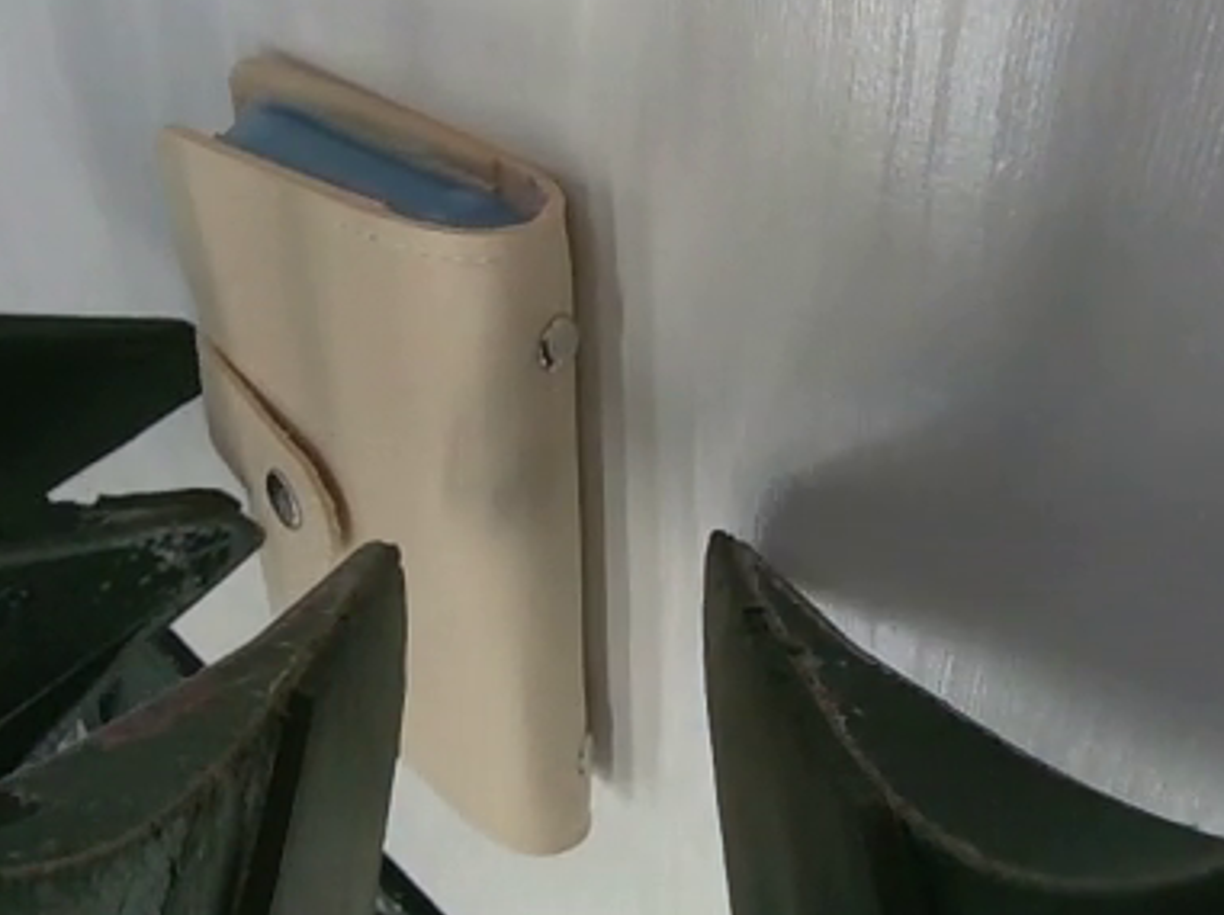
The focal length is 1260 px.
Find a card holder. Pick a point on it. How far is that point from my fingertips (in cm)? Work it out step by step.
Where the fingertips would meet: pixel (556, 566), depth ≈ 14.9 cm
Card holder: pixel (383, 351), depth ≈ 15.8 cm
Forward = object depth - fingertip depth = 15.8 - 14.9 = 0.9 cm
Right of the fingertips ≈ -2.2 cm
Down from the fingertips ≈ -2.6 cm
Distance = √(forward² + right² + down²) = √(0.9² + (-2.2)² + (-2.6)²) = 3.5 cm
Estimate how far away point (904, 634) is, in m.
0.14
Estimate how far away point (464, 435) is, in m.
0.15
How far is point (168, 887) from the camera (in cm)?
5.9
